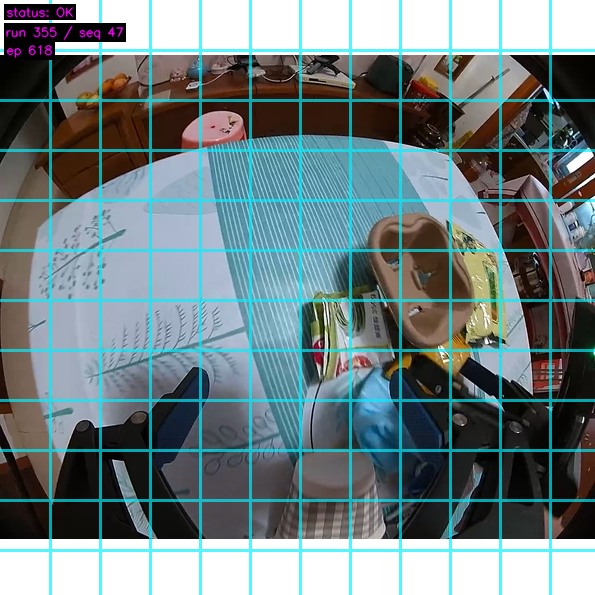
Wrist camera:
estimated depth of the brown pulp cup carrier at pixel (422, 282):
193 millimetres
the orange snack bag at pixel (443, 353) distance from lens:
165 millimetres
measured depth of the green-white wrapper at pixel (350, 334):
170 millimetres
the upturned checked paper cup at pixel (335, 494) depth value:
97 millimetres
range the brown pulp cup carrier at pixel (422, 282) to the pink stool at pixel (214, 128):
904 millimetres
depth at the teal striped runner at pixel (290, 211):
184 millimetres
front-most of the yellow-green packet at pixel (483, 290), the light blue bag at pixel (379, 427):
the light blue bag
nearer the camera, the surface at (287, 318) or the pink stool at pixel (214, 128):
the surface at (287, 318)
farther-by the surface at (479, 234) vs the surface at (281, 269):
73 millimetres
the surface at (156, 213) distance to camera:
160 millimetres
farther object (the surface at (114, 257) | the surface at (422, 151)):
the surface at (422, 151)
